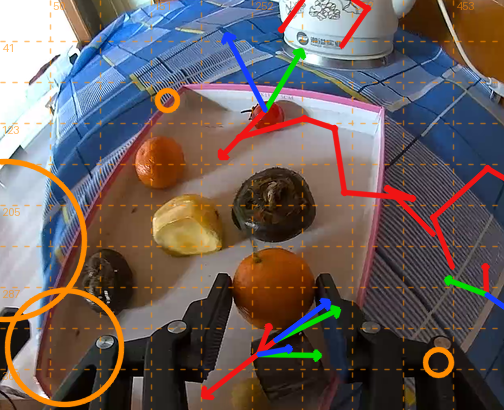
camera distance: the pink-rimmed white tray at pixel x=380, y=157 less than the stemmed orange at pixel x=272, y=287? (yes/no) No
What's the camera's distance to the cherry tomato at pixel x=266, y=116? 18.8 centimeters
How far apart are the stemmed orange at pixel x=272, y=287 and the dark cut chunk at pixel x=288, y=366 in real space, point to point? 3.6 centimeters
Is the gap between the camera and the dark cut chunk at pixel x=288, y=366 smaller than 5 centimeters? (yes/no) No
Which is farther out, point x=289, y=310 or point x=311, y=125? Point x=311, y=125
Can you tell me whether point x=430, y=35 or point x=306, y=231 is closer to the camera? Point x=306, y=231
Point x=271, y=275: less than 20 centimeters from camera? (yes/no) Yes
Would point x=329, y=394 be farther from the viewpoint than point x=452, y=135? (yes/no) No
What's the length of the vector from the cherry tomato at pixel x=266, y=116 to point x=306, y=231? 9.6 centimeters
